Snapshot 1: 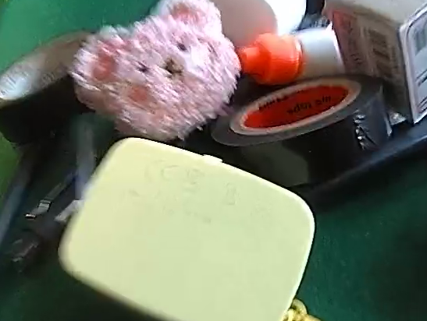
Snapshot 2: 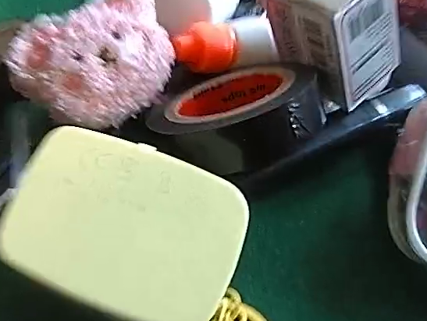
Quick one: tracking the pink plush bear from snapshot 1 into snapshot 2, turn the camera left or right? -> left
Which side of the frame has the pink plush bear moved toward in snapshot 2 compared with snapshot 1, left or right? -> left
